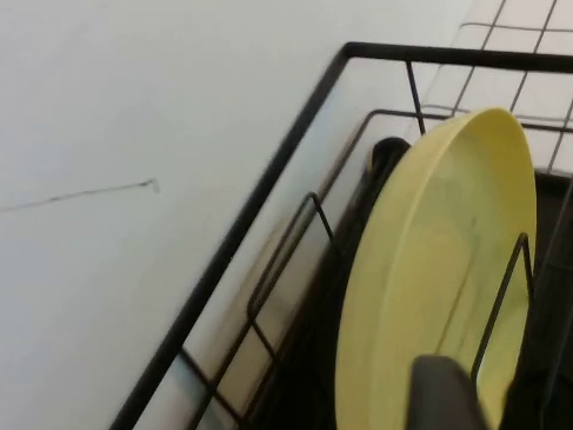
Operator: Please tell me whether the point at 144,126 or the point at 284,194 is farther from the camera.
Robot: The point at 284,194.
Operator: Measure the straight-line distance from the point at 164,297 to the point at 334,169. Roughly is fine.
Robot: Around 19 centimetres.
Operator: Estimate how far the point at 130,235 lies from the point at 65,297 in the physical scene. Roughly is fine.
Robot: Around 4 centimetres.
